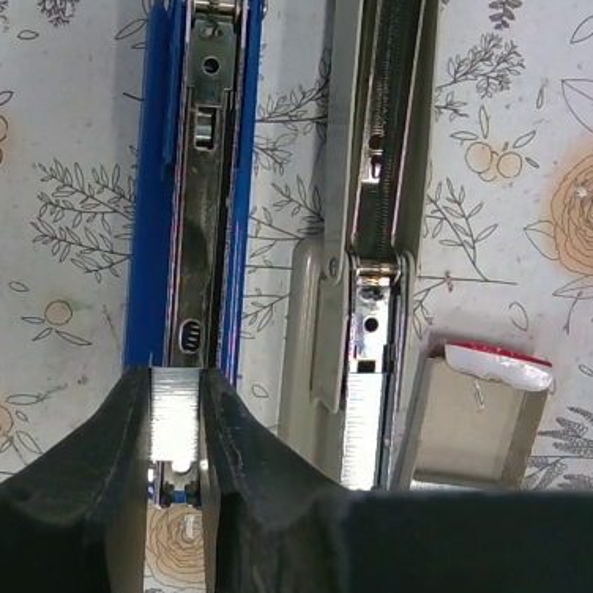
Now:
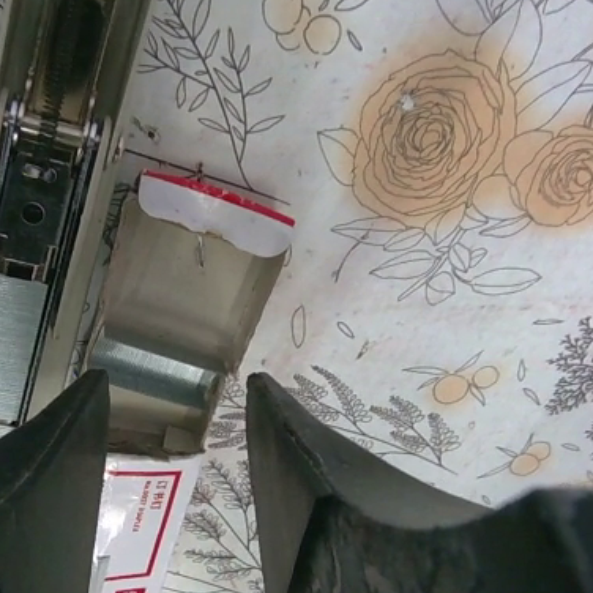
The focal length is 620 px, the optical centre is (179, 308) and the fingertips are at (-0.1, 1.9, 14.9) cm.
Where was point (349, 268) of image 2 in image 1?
[575, 321]
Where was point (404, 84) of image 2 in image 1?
[575, 180]
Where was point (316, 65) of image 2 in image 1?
[510, 185]
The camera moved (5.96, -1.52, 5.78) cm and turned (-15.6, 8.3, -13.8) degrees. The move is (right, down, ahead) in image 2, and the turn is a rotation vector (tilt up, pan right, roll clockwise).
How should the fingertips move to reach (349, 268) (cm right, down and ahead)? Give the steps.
Match in image 1: (575, 321)
Lens distortion: small
Corrected for the turn = (575, 321) rotated by (15.6, -8.3, 13.8) degrees = (469, 235)
Shift in x = 469 - 349 = 120 px
Pixels from centre = 469 - 179 = 290 px
Depth = (focal length * move right - pixels from centre * move ahead) / shift = (620 * 5.96 - 290 * 5.78) / 120 = (3695.2 - 1676.2) / 120 = 2019 / 120 = 16.8 cm
Right of the camera = (x - centre x) * depth / focal length = (349 - 179) * 16.8 / 620 = 4.6 cm
Down from the camera = (y - centre y) * depth / focal length = (268 - 308) * 16.8 / 620 = -1.1 cm
From the fingertips = (right, down, depth) - fingertips = (4.6, -1.1, 16.8) - (-0.1, 1.9, 14.9) = (4.7, -3.0, 1.9) cm
Between the fingers? no
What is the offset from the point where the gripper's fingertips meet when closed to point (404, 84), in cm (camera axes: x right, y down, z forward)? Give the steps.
Match in image 1: (575, 180)
Lens distortion: small
Corrected for the turn = (575, 180) rotated by (15.6, -8.3, 13.8) degrees = (520, 101)
Shift in x = 520 - 404 = 116 px
Pixels from centre = 520 - 179 = 341 px
Depth = (focal length * move right - pixels from centre * move ahead) / shift = (620 * 5.96 - 341 * 5.78) / 116 = (3695.2 - 1970.98) / 116 = 1724.22 / 116 = 14.9 cm
Right of the camera = (x - centre x) * depth / focal length = (404 - 179) * 14.9 / 620 = 5.4 cm
Down from the camera = (y - centre y) * depth / focal length = (84 - 308) * 14.9 / 620 = -5.4 cm
From the fingertips = (right, down, depth) - fingertips = (5.4, -5.4, 14.9) - (-0.1, 1.9, 14.9) = (5.5, -7.3, 0.0) cm
Between the fingers? no
